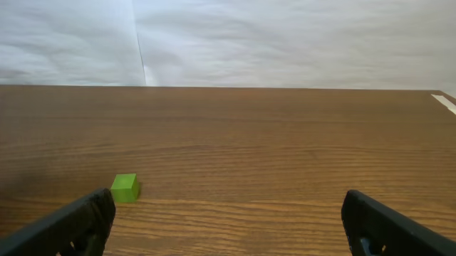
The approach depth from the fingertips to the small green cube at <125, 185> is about 13.2 cm.
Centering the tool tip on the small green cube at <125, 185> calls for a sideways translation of 14.1 cm to the left.
